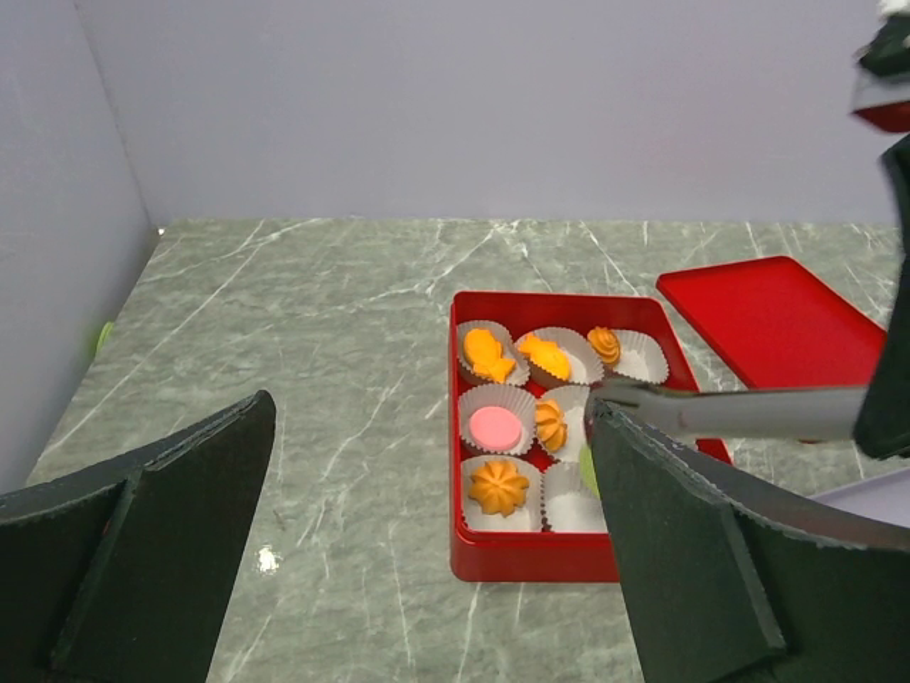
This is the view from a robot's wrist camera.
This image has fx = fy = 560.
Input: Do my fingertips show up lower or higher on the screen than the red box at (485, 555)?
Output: higher
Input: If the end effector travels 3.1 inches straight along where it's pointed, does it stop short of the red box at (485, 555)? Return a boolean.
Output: false
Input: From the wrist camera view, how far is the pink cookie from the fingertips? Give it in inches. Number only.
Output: 13.1
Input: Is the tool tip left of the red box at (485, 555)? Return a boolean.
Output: true
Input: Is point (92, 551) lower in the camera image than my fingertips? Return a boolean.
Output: true
